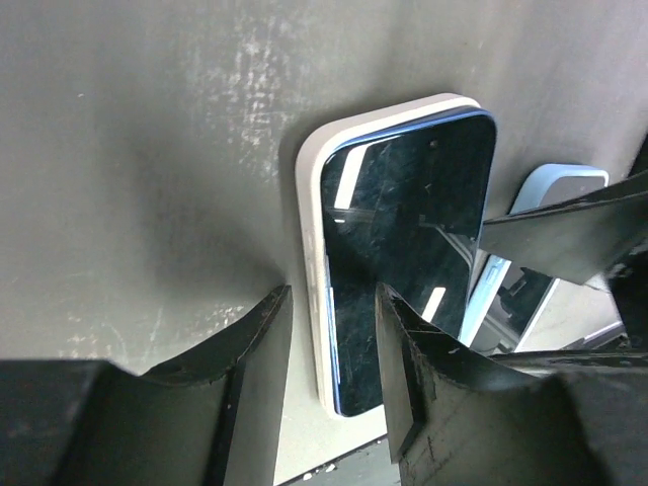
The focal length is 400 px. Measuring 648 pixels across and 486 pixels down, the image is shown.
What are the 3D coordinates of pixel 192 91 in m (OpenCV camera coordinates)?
(-0.034, -0.038, 0.099)

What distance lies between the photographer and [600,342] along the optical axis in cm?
46.6

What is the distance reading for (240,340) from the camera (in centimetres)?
9.1

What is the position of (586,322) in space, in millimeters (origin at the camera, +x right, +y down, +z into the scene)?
(268, 82, 407)

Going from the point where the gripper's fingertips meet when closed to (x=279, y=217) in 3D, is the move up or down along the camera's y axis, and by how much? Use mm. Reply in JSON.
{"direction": "up", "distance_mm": 28}

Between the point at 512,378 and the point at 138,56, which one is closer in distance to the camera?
the point at 512,378

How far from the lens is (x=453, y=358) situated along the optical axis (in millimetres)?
79

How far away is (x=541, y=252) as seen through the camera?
184 millimetres

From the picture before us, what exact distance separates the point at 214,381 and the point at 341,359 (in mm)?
116

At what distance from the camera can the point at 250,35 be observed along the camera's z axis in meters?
0.099

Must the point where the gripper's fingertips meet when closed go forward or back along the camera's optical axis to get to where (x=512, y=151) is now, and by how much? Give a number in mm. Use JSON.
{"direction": "forward", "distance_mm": 36}

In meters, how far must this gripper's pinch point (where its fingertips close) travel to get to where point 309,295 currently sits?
0.009

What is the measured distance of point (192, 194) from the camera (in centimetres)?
11.2

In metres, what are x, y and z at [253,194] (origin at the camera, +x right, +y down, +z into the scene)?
(-0.023, -0.015, 0.122)

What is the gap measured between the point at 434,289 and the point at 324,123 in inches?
3.53

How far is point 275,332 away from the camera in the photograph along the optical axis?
109mm

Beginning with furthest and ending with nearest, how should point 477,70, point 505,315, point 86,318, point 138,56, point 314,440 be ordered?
point 505,315
point 314,440
point 477,70
point 86,318
point 138,56

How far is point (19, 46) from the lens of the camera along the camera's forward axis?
0.254ft

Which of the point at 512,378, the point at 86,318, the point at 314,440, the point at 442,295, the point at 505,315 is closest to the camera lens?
the point at 512,378

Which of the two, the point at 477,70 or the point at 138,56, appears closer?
the point at 138,56

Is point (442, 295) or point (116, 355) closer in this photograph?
point (116, 355)

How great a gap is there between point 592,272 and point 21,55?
0.723 feet

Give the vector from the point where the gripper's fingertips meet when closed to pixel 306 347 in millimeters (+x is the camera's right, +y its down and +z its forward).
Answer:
(-11, 26, 24)

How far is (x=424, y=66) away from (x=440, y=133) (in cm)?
2.4

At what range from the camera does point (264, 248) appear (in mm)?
135

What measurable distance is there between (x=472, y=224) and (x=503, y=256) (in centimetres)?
4.1

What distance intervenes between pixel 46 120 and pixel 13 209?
0.022 metres
